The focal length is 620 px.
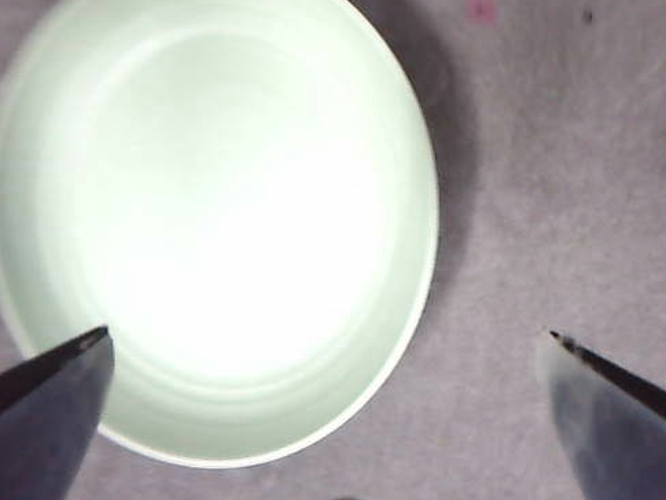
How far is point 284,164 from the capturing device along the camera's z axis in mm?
250

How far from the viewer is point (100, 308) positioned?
0.288 m

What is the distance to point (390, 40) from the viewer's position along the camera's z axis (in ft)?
0.760

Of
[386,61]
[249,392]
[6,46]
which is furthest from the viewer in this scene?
[6,46]

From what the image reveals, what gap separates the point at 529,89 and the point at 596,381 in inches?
5.23

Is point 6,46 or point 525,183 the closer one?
point 525,183

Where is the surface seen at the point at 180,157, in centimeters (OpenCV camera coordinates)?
(-6.6, -4.0, 26.6)

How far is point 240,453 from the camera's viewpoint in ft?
0.865

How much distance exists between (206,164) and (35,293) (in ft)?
0.368

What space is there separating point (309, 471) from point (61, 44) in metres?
0.216

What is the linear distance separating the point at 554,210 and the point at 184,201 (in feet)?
0.494

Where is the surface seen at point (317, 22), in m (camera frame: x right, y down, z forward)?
(-0.006, -0.088, 0.237)

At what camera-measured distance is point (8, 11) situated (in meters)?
0.290

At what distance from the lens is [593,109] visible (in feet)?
0.688

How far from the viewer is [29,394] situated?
0.320 feet

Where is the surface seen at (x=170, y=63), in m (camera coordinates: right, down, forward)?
(-0.069, -0.080, 0.263)

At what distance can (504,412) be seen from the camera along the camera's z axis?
0.760 ft

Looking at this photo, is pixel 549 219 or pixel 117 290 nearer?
pixel 549 219

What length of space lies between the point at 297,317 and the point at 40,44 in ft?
0.558

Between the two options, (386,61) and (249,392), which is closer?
(386,61)

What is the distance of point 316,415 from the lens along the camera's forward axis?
9.81 inches

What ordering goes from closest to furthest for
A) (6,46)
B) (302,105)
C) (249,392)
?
(302,105) < (249,392) < (6,46)

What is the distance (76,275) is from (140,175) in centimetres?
5.9
